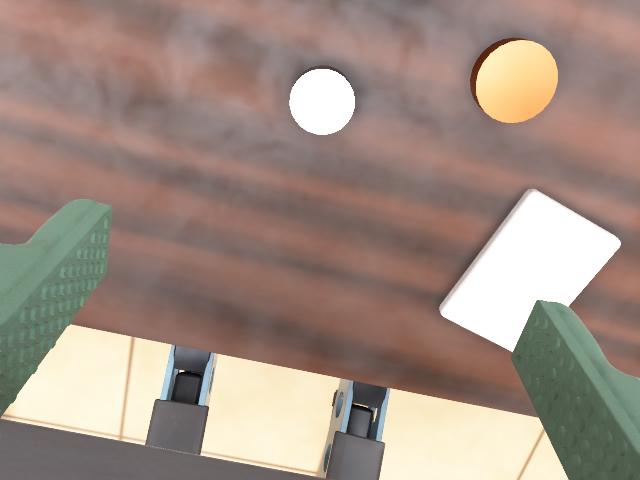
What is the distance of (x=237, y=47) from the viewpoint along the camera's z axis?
321 mm

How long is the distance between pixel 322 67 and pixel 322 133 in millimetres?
36

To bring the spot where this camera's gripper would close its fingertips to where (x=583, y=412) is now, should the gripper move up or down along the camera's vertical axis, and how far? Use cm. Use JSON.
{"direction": "down", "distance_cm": 2.4}

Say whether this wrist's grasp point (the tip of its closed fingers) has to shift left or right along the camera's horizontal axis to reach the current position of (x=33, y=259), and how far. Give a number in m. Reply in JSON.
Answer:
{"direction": "left", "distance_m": 0.056}

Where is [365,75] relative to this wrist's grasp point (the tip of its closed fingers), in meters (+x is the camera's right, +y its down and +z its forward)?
(0.025, -0.105, 0.174)

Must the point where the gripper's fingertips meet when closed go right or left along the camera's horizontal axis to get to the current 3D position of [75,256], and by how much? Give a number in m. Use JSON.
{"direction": "left", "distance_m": 0.053}

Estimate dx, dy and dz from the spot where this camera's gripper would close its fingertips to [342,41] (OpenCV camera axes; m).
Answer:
(0.012, -0.121, 0.167)

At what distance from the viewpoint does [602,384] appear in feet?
0.398

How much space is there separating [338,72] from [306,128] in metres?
0.035

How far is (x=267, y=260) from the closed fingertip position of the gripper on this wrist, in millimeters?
226

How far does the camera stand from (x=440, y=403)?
1.380m

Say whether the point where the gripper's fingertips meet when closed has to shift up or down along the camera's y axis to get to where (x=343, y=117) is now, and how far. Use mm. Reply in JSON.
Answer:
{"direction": "up", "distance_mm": 80}

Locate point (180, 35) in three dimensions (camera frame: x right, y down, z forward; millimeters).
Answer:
(-77, -113, 319)

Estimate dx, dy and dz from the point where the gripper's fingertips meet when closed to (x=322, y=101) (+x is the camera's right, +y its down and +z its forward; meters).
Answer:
(0.001, -0.088, 0.167)

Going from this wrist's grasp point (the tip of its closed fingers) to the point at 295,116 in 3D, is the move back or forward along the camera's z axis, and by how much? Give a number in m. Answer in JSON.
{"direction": "forward", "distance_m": 0.170}

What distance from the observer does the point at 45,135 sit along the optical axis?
1.124 ft

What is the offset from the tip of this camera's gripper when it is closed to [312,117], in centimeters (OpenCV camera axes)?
(-0.5, -8.0, 17.1)

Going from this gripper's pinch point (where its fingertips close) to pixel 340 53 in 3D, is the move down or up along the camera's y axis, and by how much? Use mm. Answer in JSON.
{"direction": "up", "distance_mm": 116}

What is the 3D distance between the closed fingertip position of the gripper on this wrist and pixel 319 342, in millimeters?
257

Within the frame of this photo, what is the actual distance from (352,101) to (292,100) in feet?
0.108
